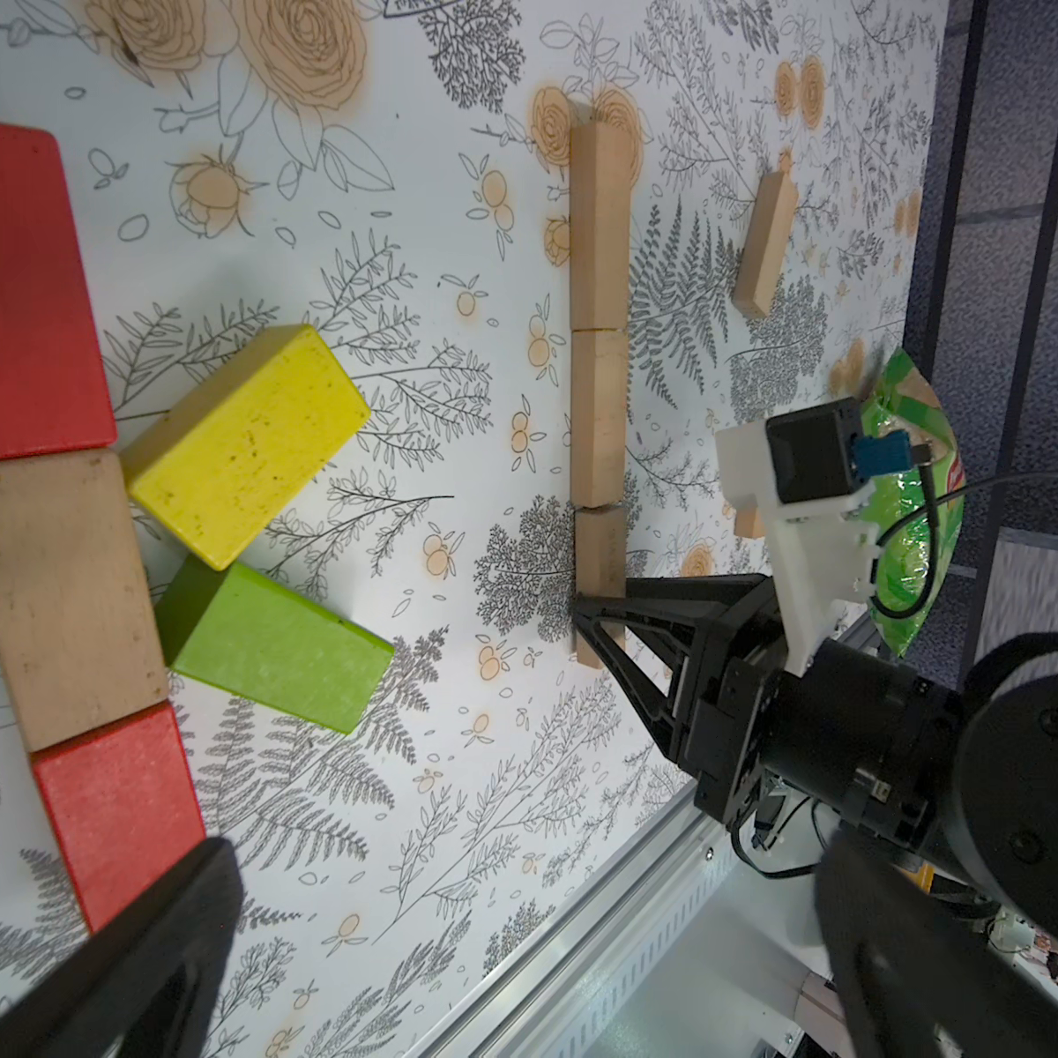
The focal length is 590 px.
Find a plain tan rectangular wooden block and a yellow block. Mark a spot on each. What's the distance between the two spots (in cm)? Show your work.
Plain tan rectangular wooden block: at (43, 512), depth ≈ 12.4 cm
Yellow block: at (231, 453), depth ≈ 14.8 cm
Difference across the image ≈ 3.1 cm
Depth difference = 14.8 − 12.4 = 2.4 cm
Distance = √(difference across the image² + depth difference²) = √(3.1² + 2.4²) = 3.9 cm
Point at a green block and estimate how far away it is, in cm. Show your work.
Pixel: (249, 637)
Edge pixels: (164, 594), (367, 702)
Size in pixels = √((367 − 164)² + (702 − 594)²) = 230 px
Physical size ≈ 6.5 cm
Distance = focal length × physical size / size in pixels = 590 × 6.5 / 230 = 16.7 cm
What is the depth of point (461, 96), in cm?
20.9
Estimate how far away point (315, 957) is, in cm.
22.8
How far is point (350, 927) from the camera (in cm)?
23.8
